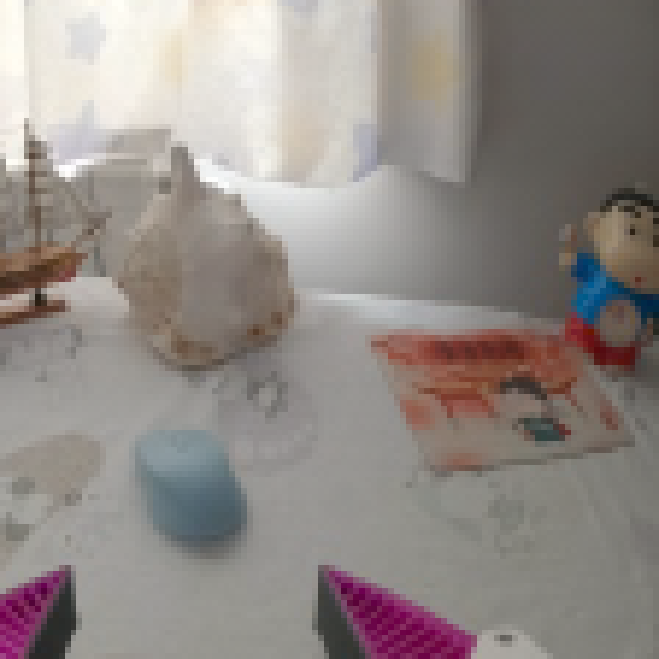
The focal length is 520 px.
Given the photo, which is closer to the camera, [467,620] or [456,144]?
[467,620]

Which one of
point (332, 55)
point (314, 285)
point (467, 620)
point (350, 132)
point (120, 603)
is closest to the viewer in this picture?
point (120, 603)

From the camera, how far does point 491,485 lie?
39.1cm

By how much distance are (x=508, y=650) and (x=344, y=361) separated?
0.420 m

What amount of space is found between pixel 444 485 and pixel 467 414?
0.098 metres

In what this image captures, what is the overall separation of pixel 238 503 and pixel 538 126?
2.446ft

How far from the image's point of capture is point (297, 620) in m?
0.266

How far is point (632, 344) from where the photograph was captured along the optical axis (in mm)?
559

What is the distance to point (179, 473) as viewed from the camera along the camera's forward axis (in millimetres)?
304

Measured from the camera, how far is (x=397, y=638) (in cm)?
10.4

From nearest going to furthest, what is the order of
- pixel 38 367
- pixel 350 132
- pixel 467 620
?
pixel 467 620
pixel 38 367
pixel 350 132

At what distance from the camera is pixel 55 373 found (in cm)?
42.4

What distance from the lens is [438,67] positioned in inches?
26.02

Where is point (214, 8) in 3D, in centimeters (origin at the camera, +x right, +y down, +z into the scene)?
(-12.1, -42.7, 57.2)

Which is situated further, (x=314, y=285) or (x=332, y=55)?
(x=314, y=285)

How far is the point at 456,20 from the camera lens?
599mm

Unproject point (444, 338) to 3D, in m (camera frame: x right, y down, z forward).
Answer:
(0.132, 0.008, 0.577)

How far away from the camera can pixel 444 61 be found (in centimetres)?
64.9

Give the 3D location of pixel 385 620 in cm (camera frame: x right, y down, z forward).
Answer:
(1.7, 7.0, 11.3)

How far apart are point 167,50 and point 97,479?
2.088 feet

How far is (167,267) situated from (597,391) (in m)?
0.483

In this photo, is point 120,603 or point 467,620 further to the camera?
point 467,620

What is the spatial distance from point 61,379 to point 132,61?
0.525 metres
